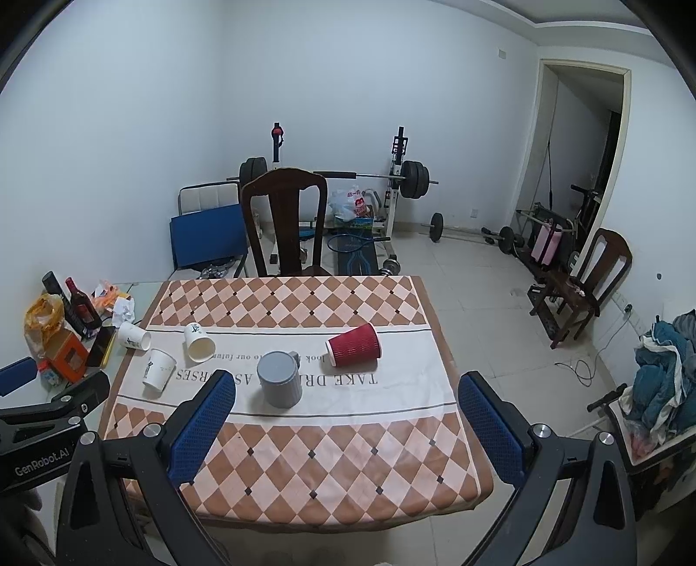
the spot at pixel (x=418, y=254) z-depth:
242.6 cm
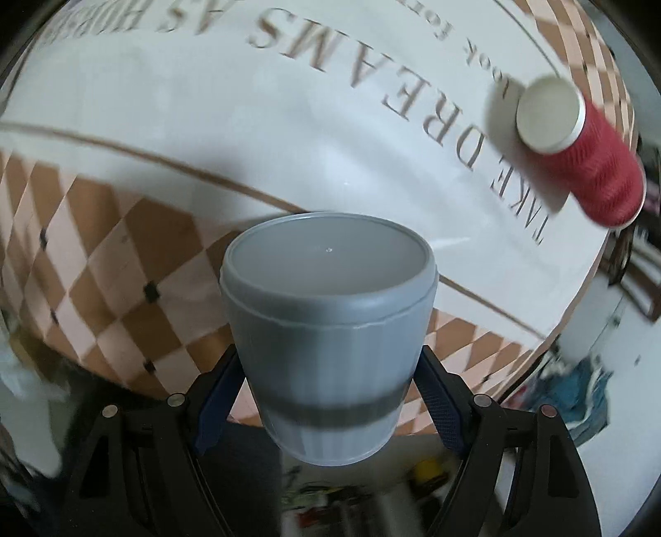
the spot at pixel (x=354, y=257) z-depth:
8.8 cm
